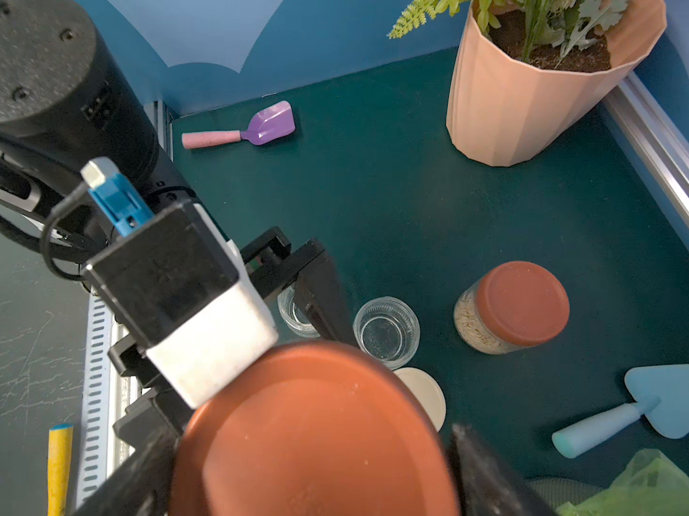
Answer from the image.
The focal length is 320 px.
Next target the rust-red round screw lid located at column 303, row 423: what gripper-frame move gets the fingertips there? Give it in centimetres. right by 0.0, up by 1.8, back by 0.7
